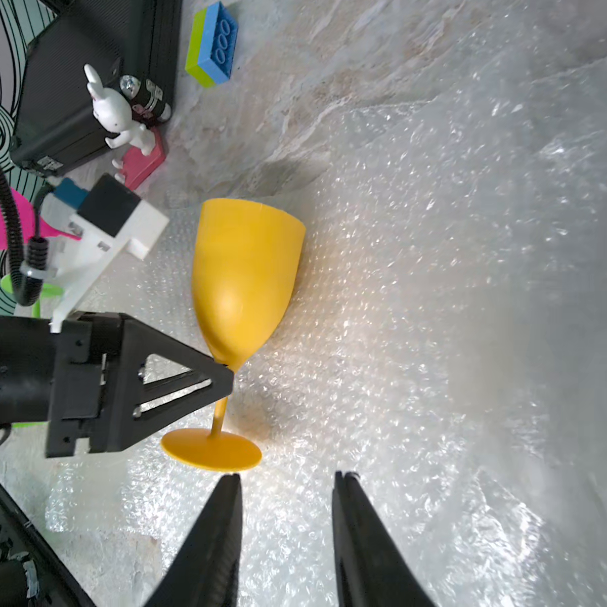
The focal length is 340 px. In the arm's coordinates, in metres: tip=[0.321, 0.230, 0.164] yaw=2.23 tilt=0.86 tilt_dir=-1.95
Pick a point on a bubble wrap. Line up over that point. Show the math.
Bubble wrap: pixel (508, 355)
Going straight down, the gripper lands at: (397, 437)
Gap right in the picture ≈ 0.066 m
Gap up in the picture ≈ 0.046 m
Picture right, in the arm's axes = (cos(yaw), sin(yaw)) = (cos(2.23), sin(2.23)) = (-0.612, 0.790)
Picture up, in the arm's axes = (-sin(yaw), cos(yaw)) = (-0.790, -0.612)
Move = gap right × picture right + gap up × picture up = 0.066 × (-0.612, 0.790) + 0.046 × (-0.790, -0.612) = (-0.077, 0.024) m
Goal = tip + move = (0.321, 0.230) + (-0.077, 0.024) = (0.244, 0.254) m
Length of the move = √((-0.077)² + 0.024²) = 0.081 m
Lined up to begin with (within 0.02 m)? 0.081 ≥ 0.02, so no
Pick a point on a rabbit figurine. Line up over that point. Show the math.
Rabbit figurine: pixel (110, 106)
Going straight down, the gripper lands at: (397, 437)
Gap right in the picture ≈ -0.257 m
Gap up in the picture ≈ 0.299 m
Picture right, in the arm's axes = (cos(yaw), sin(yaw)) = (cos(2.23), sin(2.23)) = (-0.612, 0.790)
Picture up, in the arm's axes = (-sin(yaw), cos(yaw)) = (-0.790, -0.612)
Move = gap right × picture right + gap up × picture up = -0.257 × (-0.612, 0.790) + 0.299 × (-0.790, -0.612) = (-0.079, -0.386) m
Goal = tip + move = (0.321, 0.230) + (-0.079, -0.386) = (0.242, -0.156) m
Length of the move = √((-0.079)² + (-0.386)²) = 0.394 m
Lined up to begin with (within 0.02 m)? 0.394 ≥ 0.02, so no
